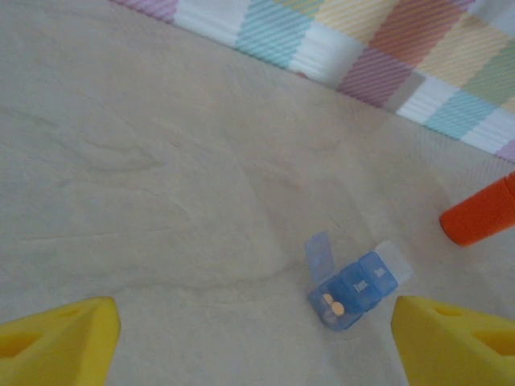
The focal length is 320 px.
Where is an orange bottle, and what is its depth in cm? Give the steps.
Pixel: (483, 215)
Opposite edges: (474, 193), (496, 232)
Apparent size = √((496 − 474)² + (232 − 193)²) = 45 px
Physical size ≈ 5.0 cm
Depth = focal length × physical size ÷ apparent size = 320 × 5.0 ÷ 45 = 35.6 cm
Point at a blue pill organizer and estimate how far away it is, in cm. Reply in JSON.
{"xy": [355, 289], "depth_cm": 27.2}
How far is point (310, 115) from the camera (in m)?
0.434
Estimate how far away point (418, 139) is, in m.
0.517
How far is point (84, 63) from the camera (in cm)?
32.9
